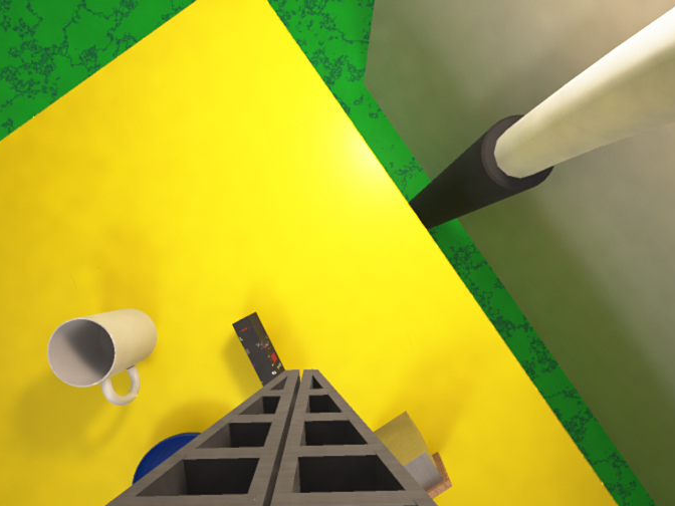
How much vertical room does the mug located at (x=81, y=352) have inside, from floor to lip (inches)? about 3.4 inches
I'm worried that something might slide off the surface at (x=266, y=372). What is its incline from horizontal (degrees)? about 0°
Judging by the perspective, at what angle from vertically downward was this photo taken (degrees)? about 2°
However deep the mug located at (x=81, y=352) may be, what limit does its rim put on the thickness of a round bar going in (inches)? about 2.7 inches
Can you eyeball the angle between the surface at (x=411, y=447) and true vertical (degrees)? about 0°
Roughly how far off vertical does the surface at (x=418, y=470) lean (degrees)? about 90°
